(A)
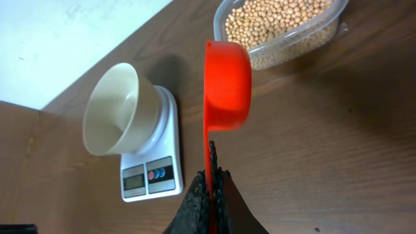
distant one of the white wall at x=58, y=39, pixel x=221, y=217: the white wall at x=58, y=39
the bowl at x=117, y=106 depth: 44.0 cm
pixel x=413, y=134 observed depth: 20.1 cm
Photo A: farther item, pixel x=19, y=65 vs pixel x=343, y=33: pixel x=19, y=65
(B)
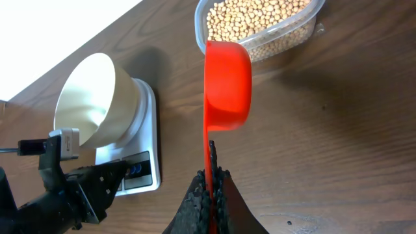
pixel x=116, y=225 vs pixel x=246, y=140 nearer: pixel x=246, y=140
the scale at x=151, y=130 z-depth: 35.7 cm
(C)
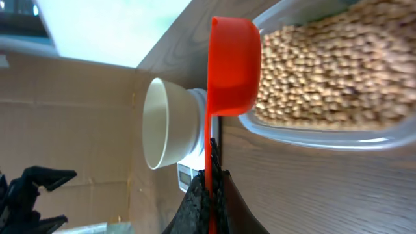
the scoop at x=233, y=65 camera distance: 10.7 cm
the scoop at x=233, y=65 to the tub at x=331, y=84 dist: 10.4 cm
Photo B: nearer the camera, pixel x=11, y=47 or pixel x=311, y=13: pixel x=311, y=13
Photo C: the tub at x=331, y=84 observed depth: 16.7 cm
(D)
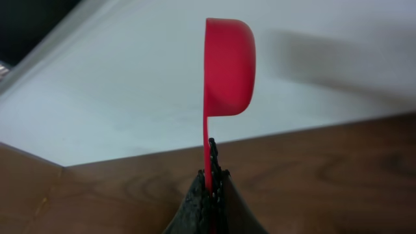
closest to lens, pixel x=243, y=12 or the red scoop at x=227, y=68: the red scoop at x=227, y=68
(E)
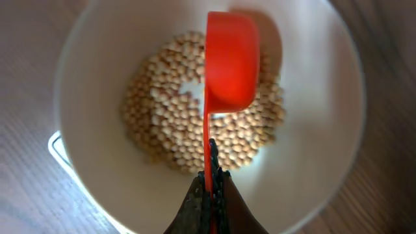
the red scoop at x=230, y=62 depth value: 11.2 cm
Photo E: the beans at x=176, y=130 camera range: 17.3 cm
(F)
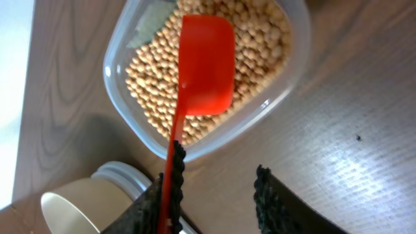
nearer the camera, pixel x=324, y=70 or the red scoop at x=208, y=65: the red scoop at x=208, y=65
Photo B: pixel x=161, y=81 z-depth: 40.9 cm
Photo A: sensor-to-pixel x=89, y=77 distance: 71.7 cm
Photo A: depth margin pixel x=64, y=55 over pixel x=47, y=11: 13.8 cm
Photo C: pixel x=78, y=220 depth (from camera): 100.4 cm
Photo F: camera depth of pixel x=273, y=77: 13.5 cm
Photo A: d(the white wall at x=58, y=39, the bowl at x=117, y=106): 35.5 cm
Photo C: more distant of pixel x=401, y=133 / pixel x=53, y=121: pixel x=53, y=121
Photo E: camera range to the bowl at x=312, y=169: 13.2 cm
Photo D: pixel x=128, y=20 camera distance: 27.1 cm
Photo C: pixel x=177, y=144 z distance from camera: 33.9 cm
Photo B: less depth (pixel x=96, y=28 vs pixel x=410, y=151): pixel x=410, y=151
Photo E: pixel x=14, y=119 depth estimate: 22.0 cm
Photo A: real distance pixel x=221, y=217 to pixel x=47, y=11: 67.9 cm
